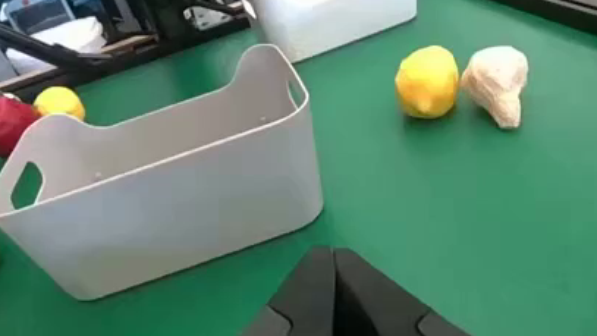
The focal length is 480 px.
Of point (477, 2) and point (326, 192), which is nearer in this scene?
point (326, 192)

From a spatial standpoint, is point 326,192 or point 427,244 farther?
point 326,192

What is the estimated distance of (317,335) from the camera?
0.213 ft

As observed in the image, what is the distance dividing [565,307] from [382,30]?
1.315 ft

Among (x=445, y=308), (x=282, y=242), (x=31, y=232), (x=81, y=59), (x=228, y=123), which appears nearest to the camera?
(x=445, y=308)

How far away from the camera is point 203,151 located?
25.1 cm

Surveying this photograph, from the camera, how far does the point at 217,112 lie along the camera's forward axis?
0.39 meters

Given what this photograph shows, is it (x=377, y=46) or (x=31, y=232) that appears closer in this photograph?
(x=31, y=232)

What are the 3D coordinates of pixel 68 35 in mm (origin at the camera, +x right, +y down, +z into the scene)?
(-1097, -628, 2258)

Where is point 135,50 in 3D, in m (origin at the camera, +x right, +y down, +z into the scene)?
(-0.246, -0.176, 0.718)

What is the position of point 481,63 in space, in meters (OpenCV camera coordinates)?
(0.131, -0.074, 0.344)

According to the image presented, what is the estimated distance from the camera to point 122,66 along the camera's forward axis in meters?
0.68

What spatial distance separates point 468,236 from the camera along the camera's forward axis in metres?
0.27

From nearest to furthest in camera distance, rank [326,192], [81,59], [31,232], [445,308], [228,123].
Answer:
[445,308]
[31,232]
[326,192]
[228,123]
[81,59]

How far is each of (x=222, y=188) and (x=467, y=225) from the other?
0.463 feet

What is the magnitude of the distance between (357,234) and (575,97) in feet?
0.66

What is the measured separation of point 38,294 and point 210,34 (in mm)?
477

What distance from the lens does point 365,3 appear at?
52.6 cm

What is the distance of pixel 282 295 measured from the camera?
3.09 inches

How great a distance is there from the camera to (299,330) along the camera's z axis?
0.07m

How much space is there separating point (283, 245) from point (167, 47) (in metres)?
0.49

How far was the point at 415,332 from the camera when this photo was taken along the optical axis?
6.7 cm

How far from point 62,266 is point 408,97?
0.853 ft
